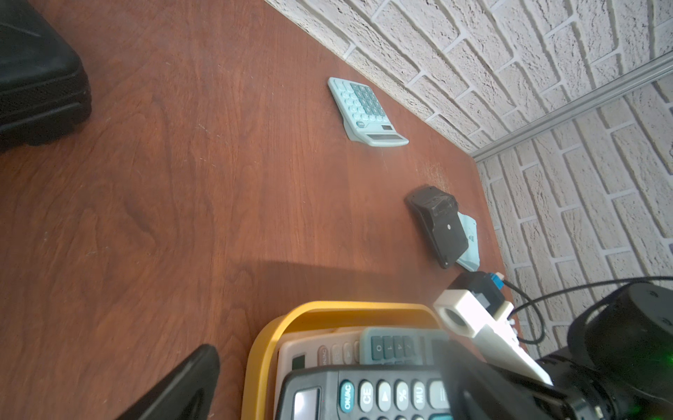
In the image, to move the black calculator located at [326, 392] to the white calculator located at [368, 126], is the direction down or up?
up

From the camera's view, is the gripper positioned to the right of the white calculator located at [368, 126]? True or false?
false

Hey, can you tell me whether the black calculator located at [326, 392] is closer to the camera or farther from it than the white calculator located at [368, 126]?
closer

